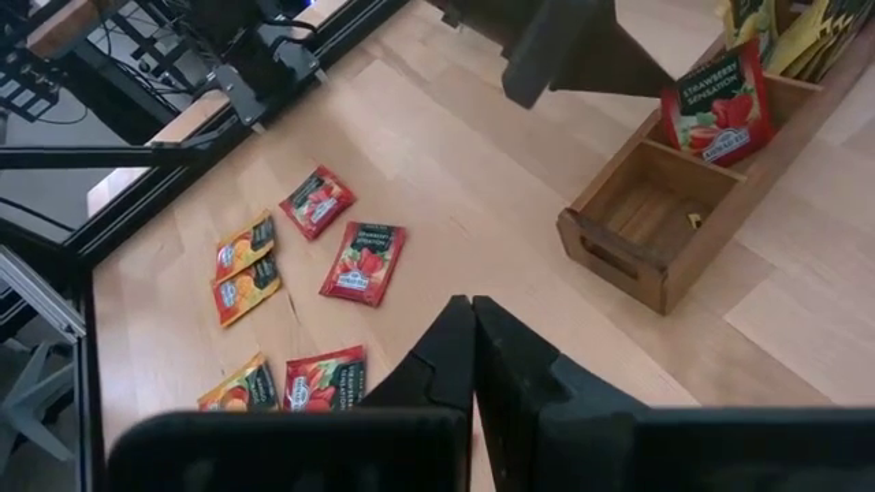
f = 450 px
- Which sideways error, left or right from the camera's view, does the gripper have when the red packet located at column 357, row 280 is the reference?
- Right
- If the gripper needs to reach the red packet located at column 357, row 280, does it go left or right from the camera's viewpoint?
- Left
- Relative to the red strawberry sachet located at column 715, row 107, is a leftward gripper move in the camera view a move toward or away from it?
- Away from
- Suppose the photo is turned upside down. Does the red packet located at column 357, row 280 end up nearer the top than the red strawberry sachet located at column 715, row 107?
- Yes
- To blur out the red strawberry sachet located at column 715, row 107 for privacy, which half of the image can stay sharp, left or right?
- Left
